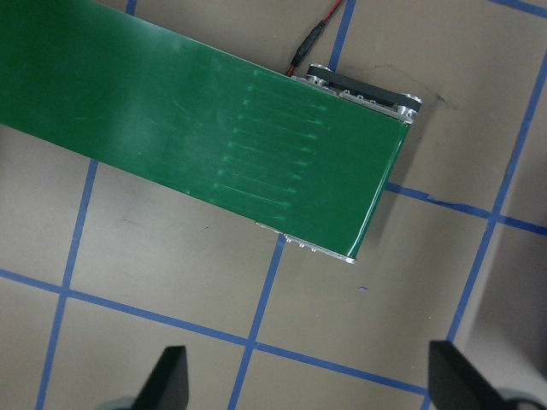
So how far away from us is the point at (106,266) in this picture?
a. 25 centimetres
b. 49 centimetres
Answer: b
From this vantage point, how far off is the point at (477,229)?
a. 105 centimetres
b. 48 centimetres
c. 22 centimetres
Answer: b
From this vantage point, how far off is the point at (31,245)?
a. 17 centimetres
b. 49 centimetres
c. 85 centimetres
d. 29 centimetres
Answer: b
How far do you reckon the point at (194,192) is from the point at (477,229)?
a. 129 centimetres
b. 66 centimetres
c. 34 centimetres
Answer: c
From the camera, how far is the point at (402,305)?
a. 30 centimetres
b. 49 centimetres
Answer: b
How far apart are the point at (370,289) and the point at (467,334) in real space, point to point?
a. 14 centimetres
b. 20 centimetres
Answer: a
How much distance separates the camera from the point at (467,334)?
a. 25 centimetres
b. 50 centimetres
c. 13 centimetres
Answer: b
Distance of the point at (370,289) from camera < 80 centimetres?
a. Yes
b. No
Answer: a
